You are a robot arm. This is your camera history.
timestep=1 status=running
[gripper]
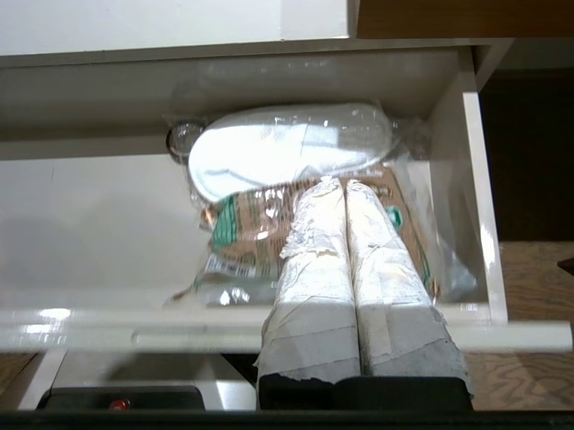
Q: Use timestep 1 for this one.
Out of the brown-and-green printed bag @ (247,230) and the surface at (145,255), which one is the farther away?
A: Of the brown-and-green printed bag @ (247,230) and the surface at (145,255), the one with the larger depth is the surface at (145,255).
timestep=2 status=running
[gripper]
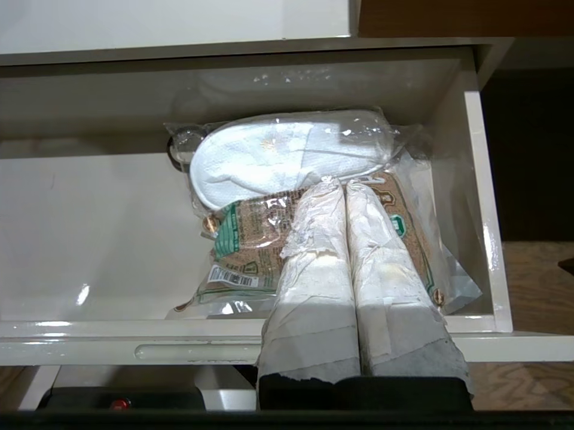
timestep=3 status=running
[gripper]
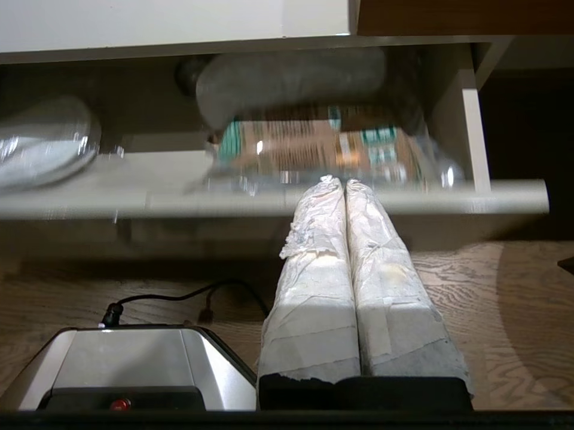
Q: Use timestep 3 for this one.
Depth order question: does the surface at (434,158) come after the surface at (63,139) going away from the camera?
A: No
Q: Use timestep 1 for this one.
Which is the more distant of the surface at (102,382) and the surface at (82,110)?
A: Of the surface at (102,382) and the surface at (82,110), the one with the larger depth is the surface at (102,382).
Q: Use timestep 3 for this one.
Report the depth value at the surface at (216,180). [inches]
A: The surface at (216,180) has a depth from the camera of 20.3 inches.
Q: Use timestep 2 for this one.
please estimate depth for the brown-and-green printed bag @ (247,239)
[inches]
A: The picture puts the brown-and-green printed bag @ (247,239) at a depth of 18.2 inches.
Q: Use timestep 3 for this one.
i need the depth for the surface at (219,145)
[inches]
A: Measured from the camera, the surface at (219,145) is 21.5 inches away.
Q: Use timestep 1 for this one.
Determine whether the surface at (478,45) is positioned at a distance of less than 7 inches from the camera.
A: No
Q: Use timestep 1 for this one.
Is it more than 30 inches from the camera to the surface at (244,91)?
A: No
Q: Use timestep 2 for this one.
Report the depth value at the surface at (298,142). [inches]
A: The range from the camera to the surface at (298,142) is 19.8 inches.
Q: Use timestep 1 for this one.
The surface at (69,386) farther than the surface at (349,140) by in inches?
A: The range offset of the surface at (69,386) beyond the surface at (349,140) is 5.2 inches.
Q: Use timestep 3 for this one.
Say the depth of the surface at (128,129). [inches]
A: The surface at (128,129) is at a depth of 23.5 inches.
